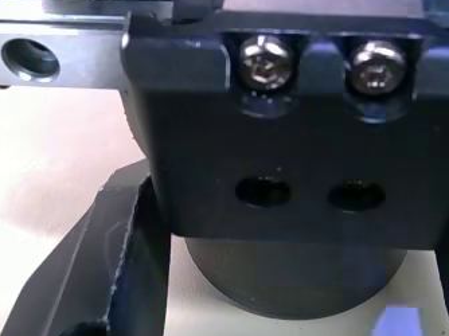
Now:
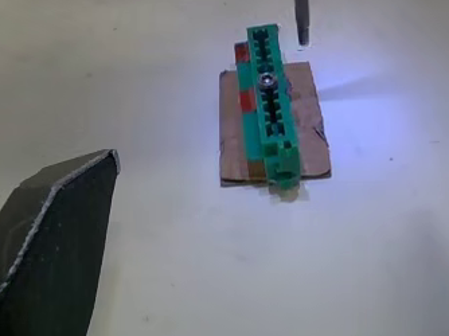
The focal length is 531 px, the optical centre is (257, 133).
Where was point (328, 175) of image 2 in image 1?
out of view
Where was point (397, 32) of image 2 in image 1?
out of view
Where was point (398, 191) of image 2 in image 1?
out of view
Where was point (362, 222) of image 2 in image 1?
out of view
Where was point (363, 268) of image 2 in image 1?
out of view
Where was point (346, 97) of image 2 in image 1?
out of view
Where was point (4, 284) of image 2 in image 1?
on the gripper
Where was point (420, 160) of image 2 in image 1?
out of view
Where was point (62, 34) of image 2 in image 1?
out of view
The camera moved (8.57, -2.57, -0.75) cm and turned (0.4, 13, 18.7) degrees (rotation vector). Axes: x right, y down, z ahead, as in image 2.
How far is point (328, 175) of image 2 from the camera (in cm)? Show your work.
Same point in image 1: out of view, so can't triangulate
Depth ≈ 13.8 cm
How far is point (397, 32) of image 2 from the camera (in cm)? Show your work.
Same point in image 1: out of view, so can't triangulate
Depth ≈ 17.1 cm
